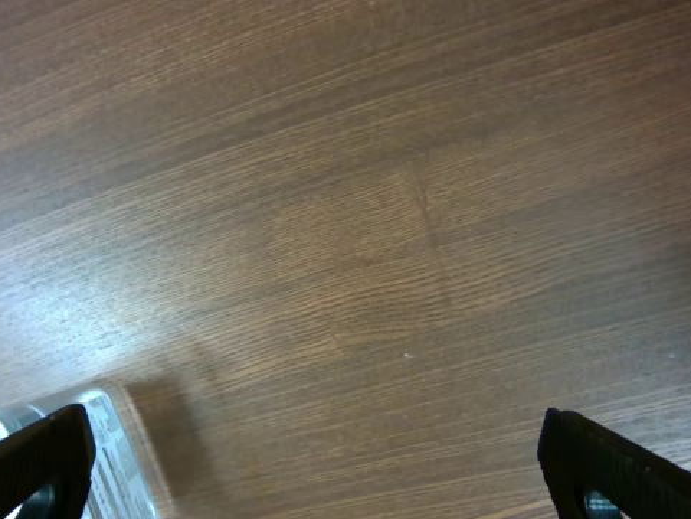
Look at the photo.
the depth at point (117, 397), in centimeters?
30.7
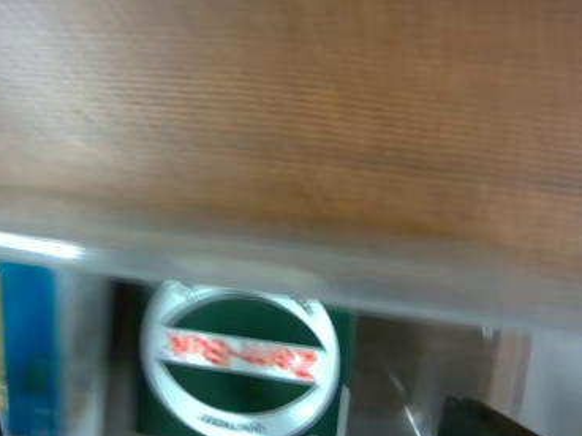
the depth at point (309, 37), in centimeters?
16.1
